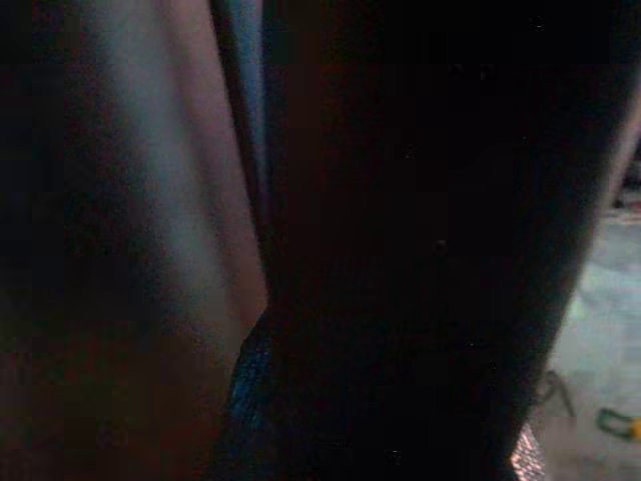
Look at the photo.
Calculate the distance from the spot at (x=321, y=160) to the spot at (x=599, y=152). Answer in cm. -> 3.3
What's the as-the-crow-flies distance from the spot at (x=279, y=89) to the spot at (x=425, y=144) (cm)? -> 1.8
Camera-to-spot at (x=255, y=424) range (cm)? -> 6.4
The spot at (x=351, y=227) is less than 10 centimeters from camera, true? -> Yes.
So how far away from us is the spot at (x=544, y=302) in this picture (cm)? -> 5.6
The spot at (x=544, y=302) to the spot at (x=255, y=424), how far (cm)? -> 4.7
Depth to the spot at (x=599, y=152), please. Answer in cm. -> 4.8
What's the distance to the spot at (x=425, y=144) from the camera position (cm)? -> 4.6
